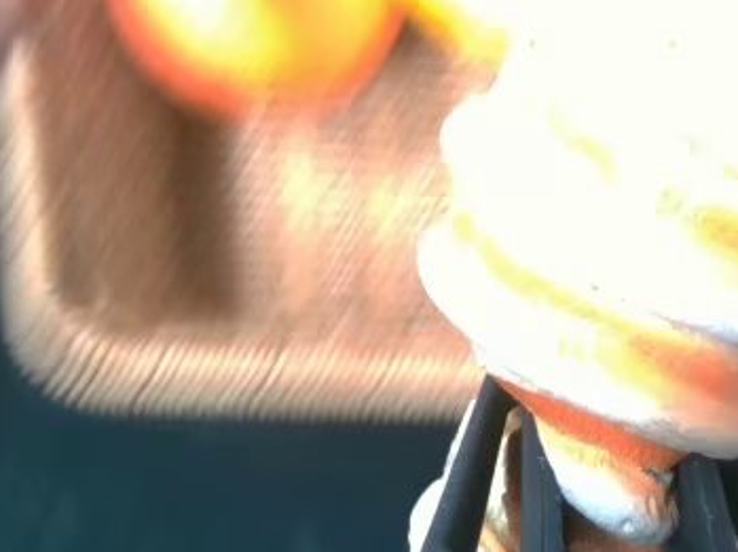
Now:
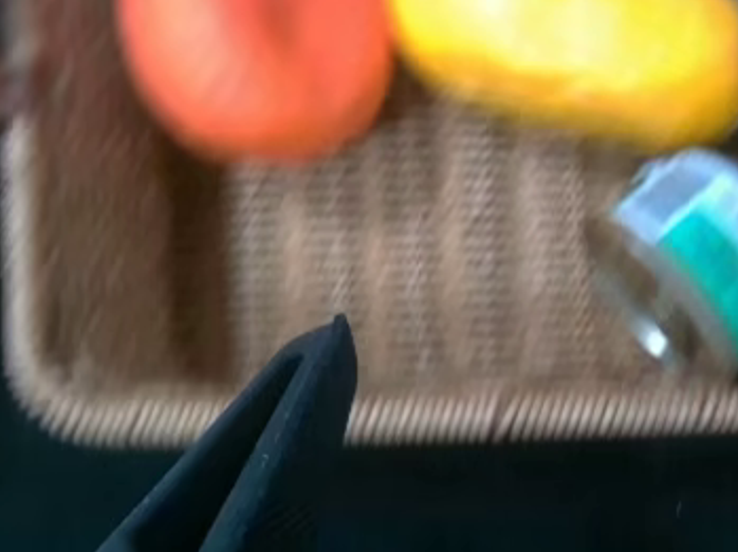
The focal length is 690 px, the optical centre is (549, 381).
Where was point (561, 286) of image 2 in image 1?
hidden
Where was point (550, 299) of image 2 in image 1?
hidden
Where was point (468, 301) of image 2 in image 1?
hidden
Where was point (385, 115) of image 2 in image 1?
[397, 47]
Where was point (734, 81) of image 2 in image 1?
out of view
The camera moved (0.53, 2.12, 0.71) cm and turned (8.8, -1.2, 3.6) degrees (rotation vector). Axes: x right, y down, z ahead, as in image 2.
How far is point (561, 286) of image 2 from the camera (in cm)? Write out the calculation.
Match in image 1: hidden, so can't triangulate
Estimated depth ≈ 24.7 cm
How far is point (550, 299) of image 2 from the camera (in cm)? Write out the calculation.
Match in image 1: hidden, so can't triangulate
Estimated depth ≈ 24.7 cm
